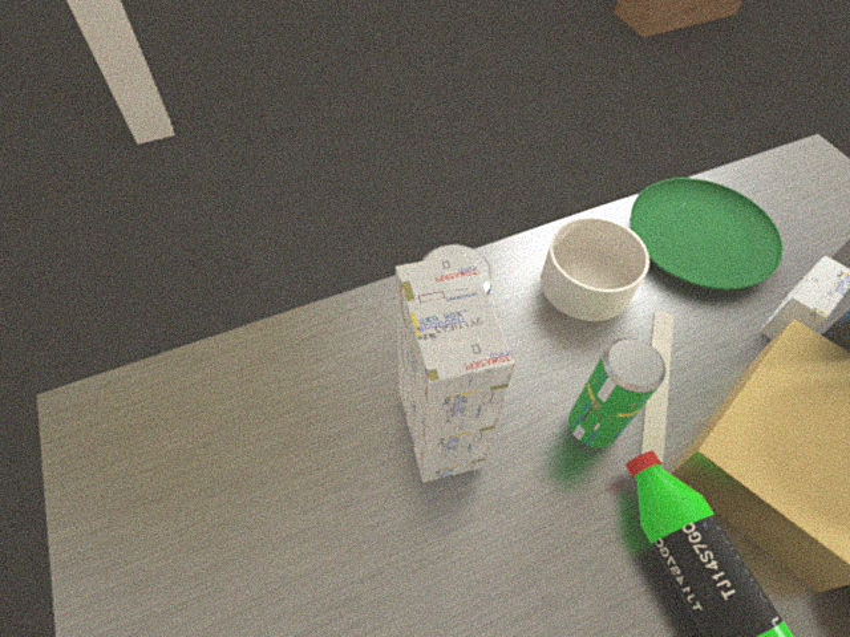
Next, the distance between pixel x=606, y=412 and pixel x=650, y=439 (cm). ~10cm
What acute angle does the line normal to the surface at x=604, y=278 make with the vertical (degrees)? ~0°
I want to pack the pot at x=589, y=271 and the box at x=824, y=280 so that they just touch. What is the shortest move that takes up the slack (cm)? ~15cm
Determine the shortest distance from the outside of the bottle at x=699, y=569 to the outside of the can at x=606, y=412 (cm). ~3cm
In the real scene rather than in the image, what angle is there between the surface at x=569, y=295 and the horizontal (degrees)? ~90°
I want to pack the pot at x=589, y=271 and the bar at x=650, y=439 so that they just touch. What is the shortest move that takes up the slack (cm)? ~3cm
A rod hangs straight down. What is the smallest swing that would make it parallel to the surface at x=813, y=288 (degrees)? ~90°
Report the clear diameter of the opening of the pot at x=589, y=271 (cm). ~11cm
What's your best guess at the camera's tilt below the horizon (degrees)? ~56°
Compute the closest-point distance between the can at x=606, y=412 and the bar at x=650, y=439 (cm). ~2cm
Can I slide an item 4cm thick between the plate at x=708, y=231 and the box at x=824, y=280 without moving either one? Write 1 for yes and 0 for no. 0
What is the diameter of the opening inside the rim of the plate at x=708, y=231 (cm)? ~19cm
